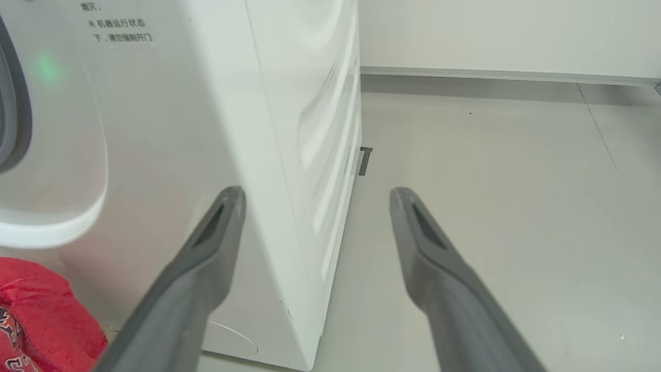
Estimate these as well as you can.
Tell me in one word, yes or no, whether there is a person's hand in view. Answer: No
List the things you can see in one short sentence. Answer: A white washing machine, a red cloth item, two grey gripper fingers and a pale floor are in view.
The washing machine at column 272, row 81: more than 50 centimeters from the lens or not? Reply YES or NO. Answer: NO.
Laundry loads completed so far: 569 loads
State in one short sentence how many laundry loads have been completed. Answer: 569 loads have been completed.
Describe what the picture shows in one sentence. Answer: A gripper's two grey fingers point toward a white front-loading appliance on a pale floor, with red patterned fabric at the lower left.
